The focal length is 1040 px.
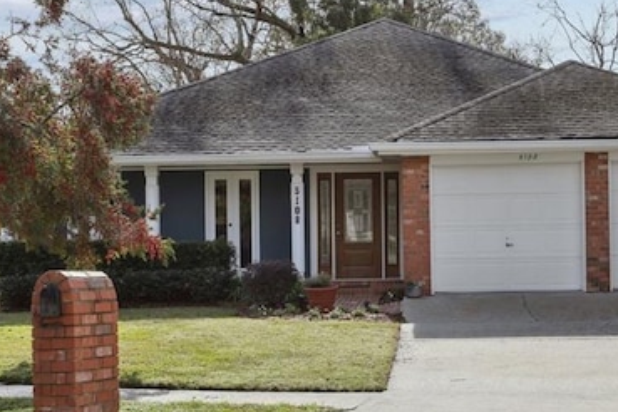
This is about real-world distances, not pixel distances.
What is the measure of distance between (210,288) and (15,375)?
7544 mm

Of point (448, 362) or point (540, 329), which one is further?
point (540, 329)

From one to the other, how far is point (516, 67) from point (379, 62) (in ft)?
10.7

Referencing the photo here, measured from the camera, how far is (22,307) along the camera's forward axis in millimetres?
19362

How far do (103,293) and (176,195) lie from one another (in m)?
13.7

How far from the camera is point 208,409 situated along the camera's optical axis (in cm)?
896

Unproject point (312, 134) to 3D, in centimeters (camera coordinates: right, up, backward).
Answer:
(7, 145, -2125)

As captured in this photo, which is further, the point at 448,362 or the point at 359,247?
the point at 359,247

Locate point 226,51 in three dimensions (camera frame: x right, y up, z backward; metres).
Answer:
(-3.20, 6.06, -40.94)

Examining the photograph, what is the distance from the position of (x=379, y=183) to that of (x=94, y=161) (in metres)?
11.2

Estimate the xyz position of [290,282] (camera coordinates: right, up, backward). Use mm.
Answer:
(-301, -1267, -17507)

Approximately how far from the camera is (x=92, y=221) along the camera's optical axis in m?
11.4

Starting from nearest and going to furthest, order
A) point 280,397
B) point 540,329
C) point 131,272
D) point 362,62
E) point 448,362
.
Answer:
point 280,397 → point 448,362 → point 540,329 → point 131,272 → point 362,62

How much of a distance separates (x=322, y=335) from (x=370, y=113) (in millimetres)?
9498

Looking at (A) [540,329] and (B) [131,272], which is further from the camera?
(B) [131,272]

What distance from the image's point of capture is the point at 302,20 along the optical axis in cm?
3835

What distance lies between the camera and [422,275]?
685 inches

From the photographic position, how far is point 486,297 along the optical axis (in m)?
16.9

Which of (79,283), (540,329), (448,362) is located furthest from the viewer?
(540,329)

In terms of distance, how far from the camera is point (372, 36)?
1029 inches

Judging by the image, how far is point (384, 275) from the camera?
2131 centimetres

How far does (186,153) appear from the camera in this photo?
20559 mm

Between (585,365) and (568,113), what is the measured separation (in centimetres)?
761
